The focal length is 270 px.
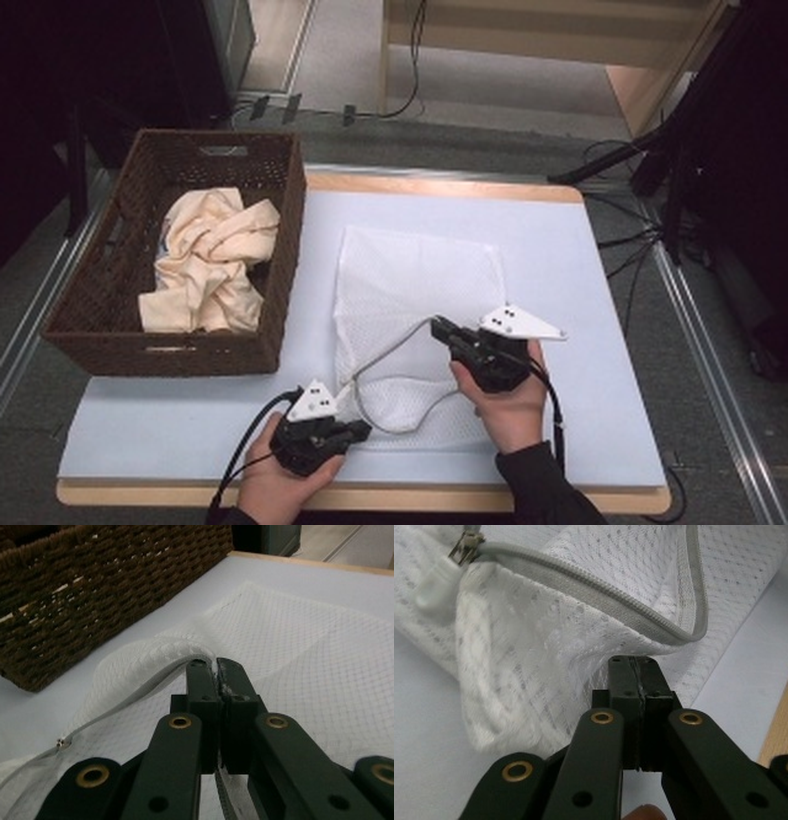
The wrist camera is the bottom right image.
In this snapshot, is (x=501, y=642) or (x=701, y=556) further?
(x=701, y=556)

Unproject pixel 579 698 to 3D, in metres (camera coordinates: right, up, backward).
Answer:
(-0.004, -0.010, -0.104)

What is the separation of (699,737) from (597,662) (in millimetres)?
58

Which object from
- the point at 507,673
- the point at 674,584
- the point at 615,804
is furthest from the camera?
the point at 674,584

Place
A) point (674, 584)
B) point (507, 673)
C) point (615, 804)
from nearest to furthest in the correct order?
1. point (615, 804)
2. point (507, 673)
3. point (674, 584)

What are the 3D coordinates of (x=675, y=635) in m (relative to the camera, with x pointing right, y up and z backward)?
(0.039, 0.017, -0.121)

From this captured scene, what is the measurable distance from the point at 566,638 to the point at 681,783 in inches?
2.49

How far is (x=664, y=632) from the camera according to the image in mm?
119

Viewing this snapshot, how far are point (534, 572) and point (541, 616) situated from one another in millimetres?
17

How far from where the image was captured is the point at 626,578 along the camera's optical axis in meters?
0.162

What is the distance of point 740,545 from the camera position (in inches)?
7.33

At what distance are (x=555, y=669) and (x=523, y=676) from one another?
1.2 cm

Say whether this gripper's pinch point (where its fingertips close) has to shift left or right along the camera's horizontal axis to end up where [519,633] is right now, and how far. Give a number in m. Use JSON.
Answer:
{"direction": "left", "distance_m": 0.042}

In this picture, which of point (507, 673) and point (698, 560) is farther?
point (698, 560)

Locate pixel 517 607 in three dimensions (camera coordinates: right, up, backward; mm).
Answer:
(-28, 24, -102)

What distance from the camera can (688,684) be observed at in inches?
4.95

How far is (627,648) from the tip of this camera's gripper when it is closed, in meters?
0.018

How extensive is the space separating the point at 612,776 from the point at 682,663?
0.093 meters

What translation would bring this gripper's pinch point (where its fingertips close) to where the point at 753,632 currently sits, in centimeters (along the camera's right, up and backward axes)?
(9.0, 3.2, -5.5)

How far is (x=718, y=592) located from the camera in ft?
0.583

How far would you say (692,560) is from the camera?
176 mm

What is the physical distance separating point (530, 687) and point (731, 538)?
0.603 feet

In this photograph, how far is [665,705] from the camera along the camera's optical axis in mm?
78

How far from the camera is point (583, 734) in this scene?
0.066 metres

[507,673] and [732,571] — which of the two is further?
[732,571]

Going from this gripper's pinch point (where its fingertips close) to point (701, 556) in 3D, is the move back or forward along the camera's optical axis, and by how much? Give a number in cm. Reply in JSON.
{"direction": "forward", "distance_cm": 6.9}

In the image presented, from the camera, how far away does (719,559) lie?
0.185 metres
